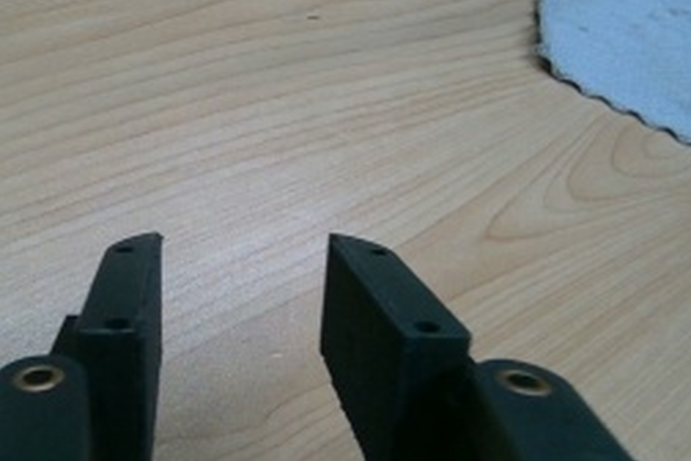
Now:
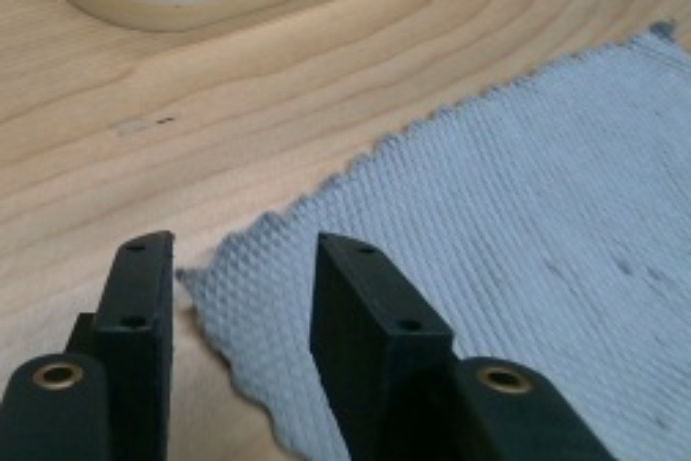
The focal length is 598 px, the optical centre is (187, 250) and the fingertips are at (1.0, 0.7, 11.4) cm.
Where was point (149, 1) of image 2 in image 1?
out of view
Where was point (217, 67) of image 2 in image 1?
out of view
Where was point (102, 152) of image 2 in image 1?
[273, 30]
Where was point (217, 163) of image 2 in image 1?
[351, 46]
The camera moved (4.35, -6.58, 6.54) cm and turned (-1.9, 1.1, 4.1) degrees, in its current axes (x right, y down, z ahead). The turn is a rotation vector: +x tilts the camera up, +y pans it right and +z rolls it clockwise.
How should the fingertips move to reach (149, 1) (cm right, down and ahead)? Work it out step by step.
Same point in image 1: out of view, so can't triangulate
Estimated depth ≈ 17.5 cm
Right of the camera = (x - centre x) * depth / focal length = (149 - 187) * 17.5 / 598 = -1.1 cm
Down from the camera = (y - centre y) * depth / focal length = (1 - 250) * 17.5 / 598 = -7.3 cm
Offset = (right, down, depth) - fingertips = (-1.1, -7.3, 17.5) - (1.0, 0.7, 11.4) = (-2.1, -8.0, 6.1) cm
Would closing now pinch that exact spot? no
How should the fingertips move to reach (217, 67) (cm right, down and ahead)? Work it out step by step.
Same point in image 1: out of view, so can't triangulate
Estimated depth ≈ 18.0 cm
Right of the camera = (x - centre x) * depth / focal length = (217 - 187) * 18.0 / 598 = 0.9 cm
Down from the camera = (y - centre y) * depth / focal length = (67 - 250) * 18.0 / 598 = -5.5 cm
Offset = (right, down, depth) - fingertips = (0.9, -5.5, 18.0) - (1.0, 0.7, 11.4) = (-0.1, -6.2, 6.6) cm
Would closing now pinch that exact spot? no
